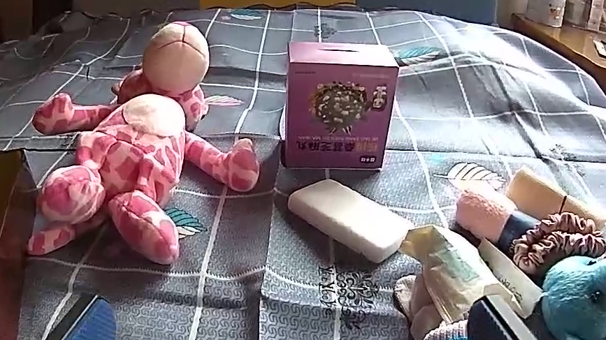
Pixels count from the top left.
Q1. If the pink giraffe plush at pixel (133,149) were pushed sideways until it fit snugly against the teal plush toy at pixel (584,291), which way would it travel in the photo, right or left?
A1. Right.

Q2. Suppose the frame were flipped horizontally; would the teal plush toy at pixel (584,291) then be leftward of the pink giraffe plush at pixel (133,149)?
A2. Yes.

